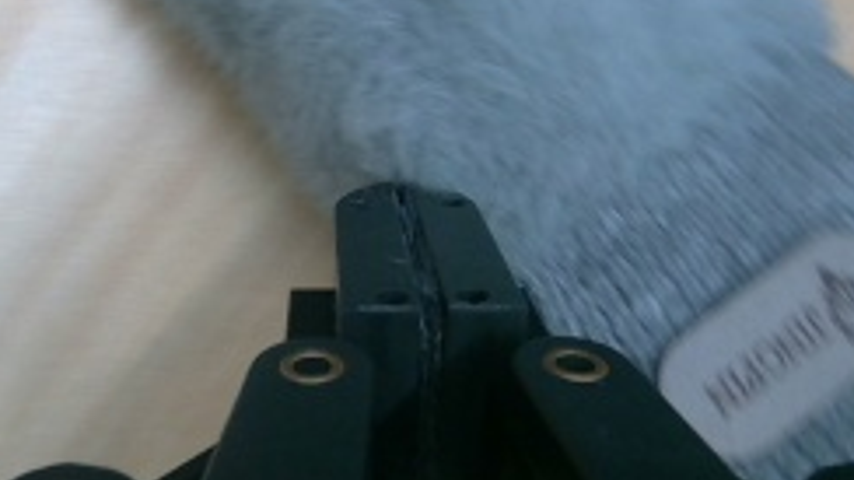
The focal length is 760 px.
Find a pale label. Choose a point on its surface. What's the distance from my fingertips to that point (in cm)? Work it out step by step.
Where the fingertips would meet: at (414, 276), depth ~ 11.2 cm
Pale label: at (796, 345), depth ~ 12.6 cm
Forward = object depth - fingertip depth = 12.6 - 11.2 = 1.4 cm
Right of the fingertips ~ 6.5 cm
Down from the fingertips ~ 1.2 cm
Straight-line distance = sqrt(forward**2 + right**2 + down**2) = sqrt(1.4**2 + 6.5**2 + 1.2**2) = 6.8 cm
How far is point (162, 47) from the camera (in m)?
0.127
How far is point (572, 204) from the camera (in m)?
0.125
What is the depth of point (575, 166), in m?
0.126
